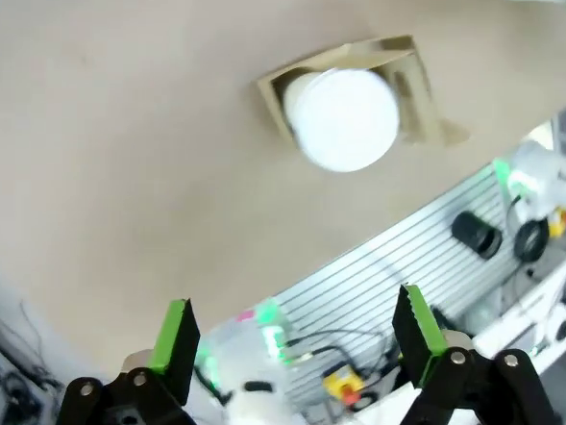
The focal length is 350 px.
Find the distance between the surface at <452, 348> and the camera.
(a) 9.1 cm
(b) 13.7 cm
a

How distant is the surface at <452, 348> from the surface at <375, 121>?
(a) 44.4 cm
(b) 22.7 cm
b

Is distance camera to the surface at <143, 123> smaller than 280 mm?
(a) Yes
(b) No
b

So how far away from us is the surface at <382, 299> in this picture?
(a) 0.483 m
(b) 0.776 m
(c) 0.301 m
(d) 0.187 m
b

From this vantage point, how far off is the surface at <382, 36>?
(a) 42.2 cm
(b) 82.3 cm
a

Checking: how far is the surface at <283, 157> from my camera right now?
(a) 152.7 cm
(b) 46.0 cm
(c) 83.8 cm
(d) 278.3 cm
b

